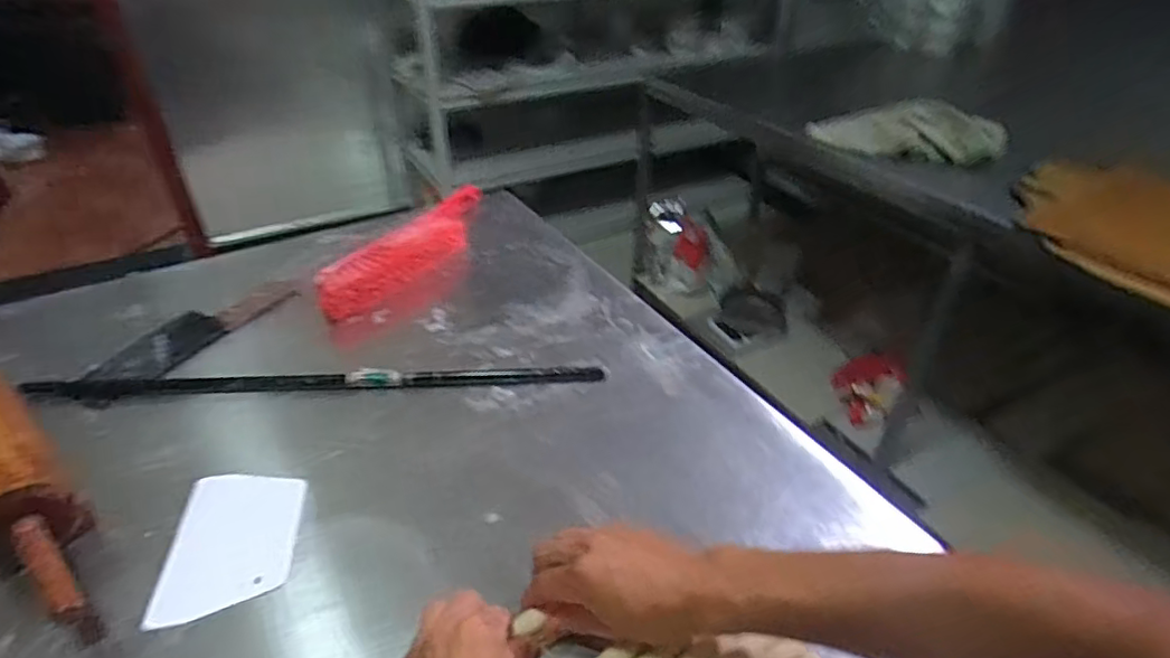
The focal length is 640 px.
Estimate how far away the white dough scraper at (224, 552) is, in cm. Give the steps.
Edge pixels: (141, 628), (307, 483)
Physical size across the line of sight ≈ 19.8 cm
Size in the image = √((307 - 141)² + (628 - 483)²) = 220 px
Depth = focal length × physical size / size in the image = 640 × 19.8 / 220 = 57.6 cm
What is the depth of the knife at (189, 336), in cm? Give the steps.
Edge pixels: (82, 378), (298, 289)
Physical size across the line of sight ≈ 29.6 cm
Size in the image = √((298 - 82)² + (378 - 289)²) = 234 px
Depth = focal length × physical size / size in the image = 640 × 29.6 / 234 = 81.0 cm
